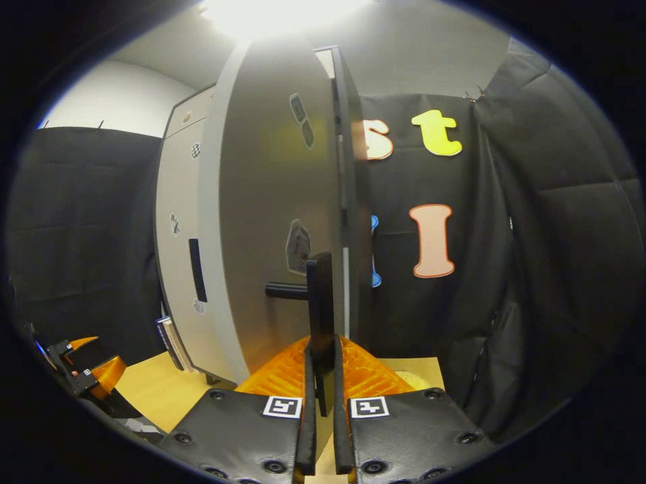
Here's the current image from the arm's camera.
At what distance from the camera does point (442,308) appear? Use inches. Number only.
29.4
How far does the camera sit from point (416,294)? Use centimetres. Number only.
78.5
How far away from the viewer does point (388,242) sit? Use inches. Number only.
32.0
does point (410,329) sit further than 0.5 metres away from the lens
yes
